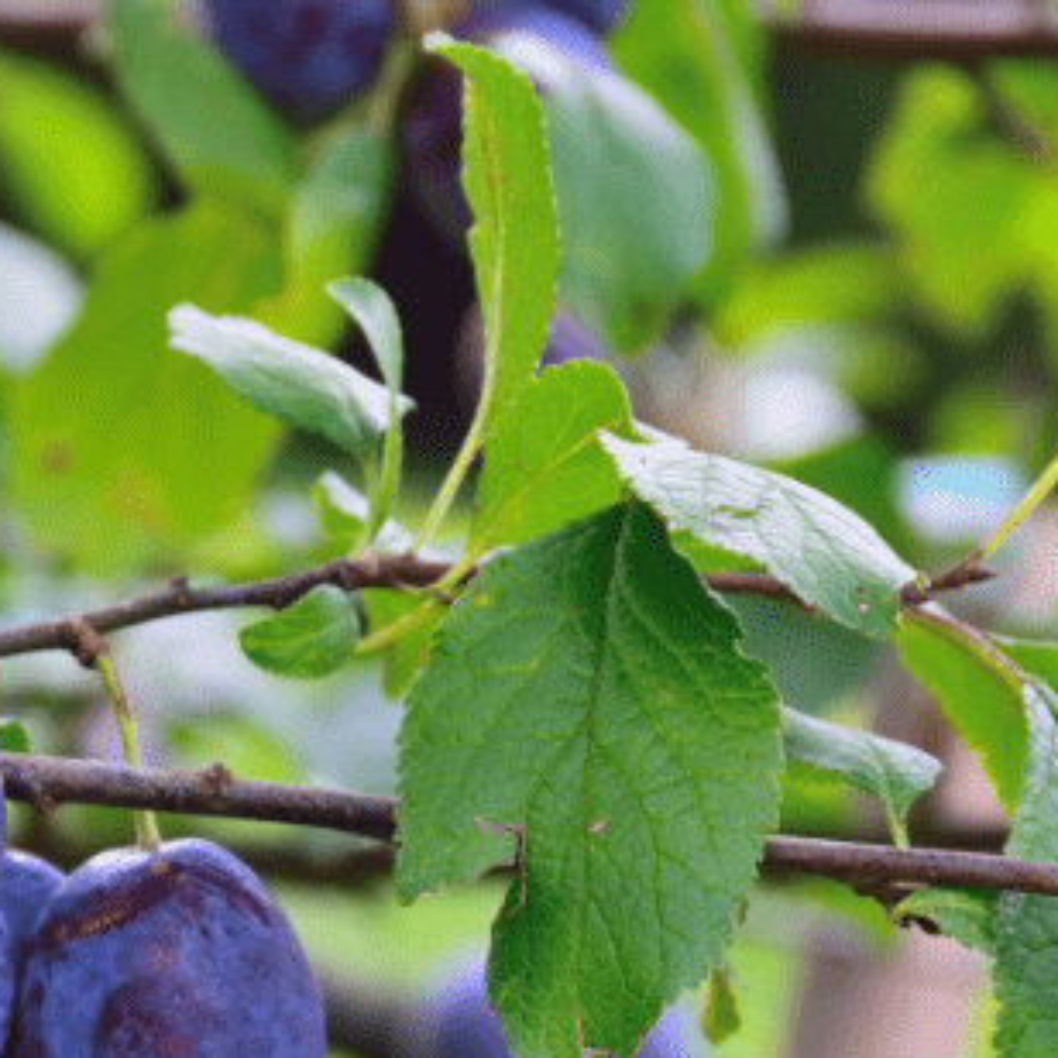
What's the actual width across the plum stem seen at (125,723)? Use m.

0.002 metres

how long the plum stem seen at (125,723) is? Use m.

0.026 metres

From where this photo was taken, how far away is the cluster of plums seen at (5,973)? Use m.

0.330 metres

